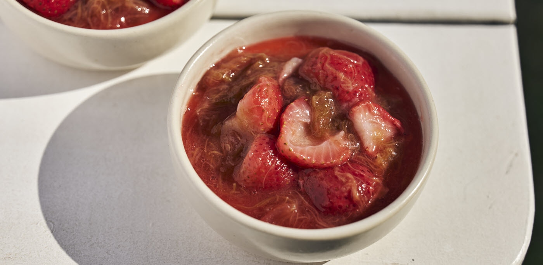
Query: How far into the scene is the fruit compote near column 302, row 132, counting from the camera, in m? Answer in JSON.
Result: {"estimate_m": 0.32}
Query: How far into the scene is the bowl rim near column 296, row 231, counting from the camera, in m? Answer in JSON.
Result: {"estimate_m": 0.29}
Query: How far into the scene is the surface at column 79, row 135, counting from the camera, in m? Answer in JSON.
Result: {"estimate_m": 0.36}
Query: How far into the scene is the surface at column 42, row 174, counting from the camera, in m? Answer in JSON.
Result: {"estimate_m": 0.35}
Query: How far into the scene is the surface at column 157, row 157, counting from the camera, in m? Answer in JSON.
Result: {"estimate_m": 0.36}
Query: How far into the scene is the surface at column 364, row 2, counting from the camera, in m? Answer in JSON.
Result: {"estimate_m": 0.42}
